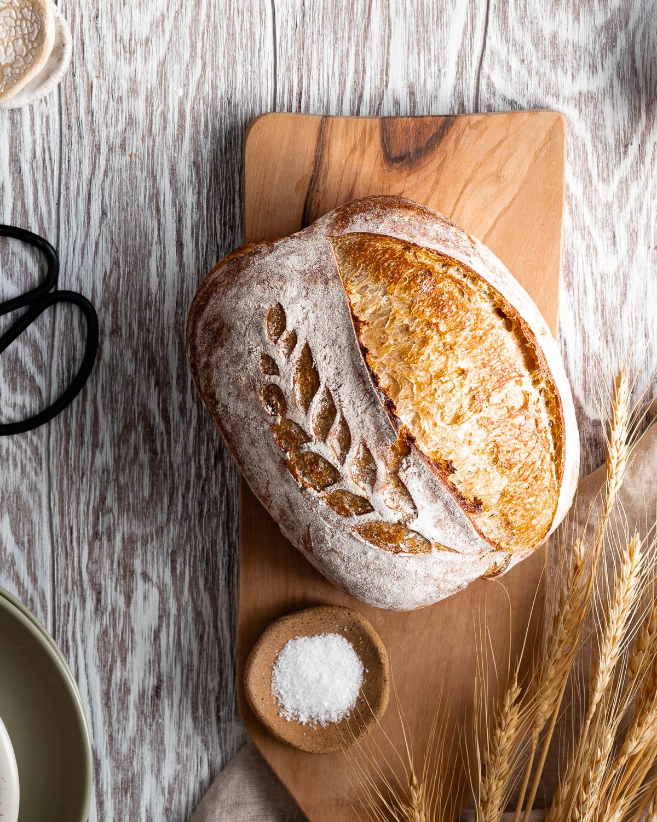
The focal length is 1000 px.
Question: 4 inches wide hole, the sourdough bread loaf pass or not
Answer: No

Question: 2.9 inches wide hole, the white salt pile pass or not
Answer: Yes

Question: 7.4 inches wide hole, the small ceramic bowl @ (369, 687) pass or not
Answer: Yes

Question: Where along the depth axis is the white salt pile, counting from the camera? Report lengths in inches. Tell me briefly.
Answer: Looking through the camera, the white salt pile is about 22 inches away.

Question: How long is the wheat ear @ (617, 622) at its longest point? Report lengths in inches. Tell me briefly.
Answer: Based on the photo, the length of the wheat ear @ (617, 622) is estimated at 4 inches.

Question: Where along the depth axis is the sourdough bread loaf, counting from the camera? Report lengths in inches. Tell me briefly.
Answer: The estimated depth of the sourdough bread loaf from the camera is 20 inches.

